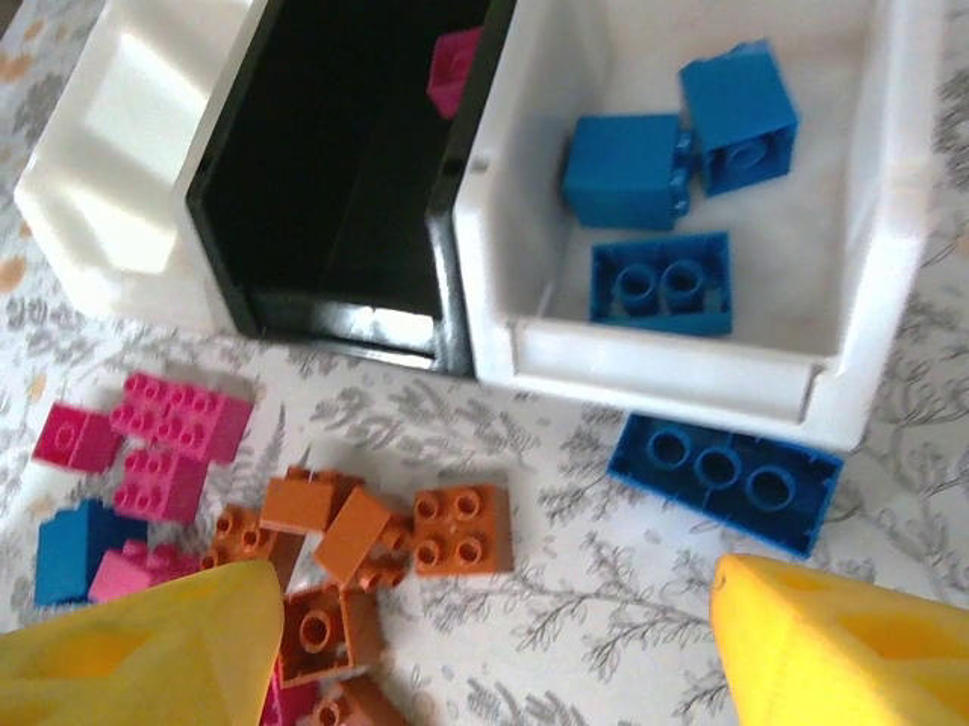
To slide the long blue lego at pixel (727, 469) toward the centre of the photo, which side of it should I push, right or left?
right
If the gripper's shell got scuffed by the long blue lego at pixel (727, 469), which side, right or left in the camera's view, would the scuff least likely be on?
left
